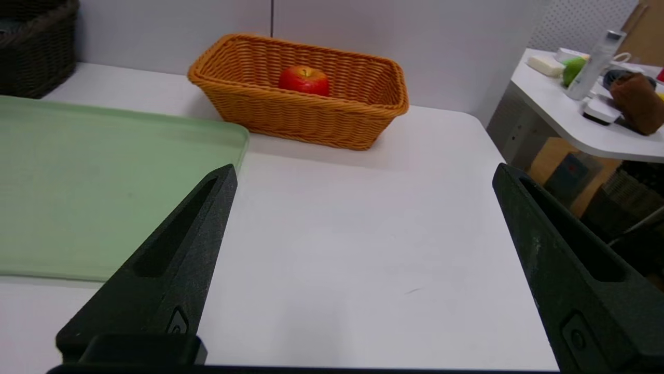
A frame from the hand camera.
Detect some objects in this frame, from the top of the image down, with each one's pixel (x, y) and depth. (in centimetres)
1. clear plastic bottle: [602, 54], 71.9 cm
2. dark brown wicker basket: [36, 58], 45.8 cm
3. white soap bar: [547, 65], 88.3 cm
4. brown wicker basket: [239, 74], 55.6 cm
5. red apple: [302, 79], 47.4 cm
6. brown cloth: [633, 94], 66.3 cm
7. green tray: [83, 188], 36.7 cm

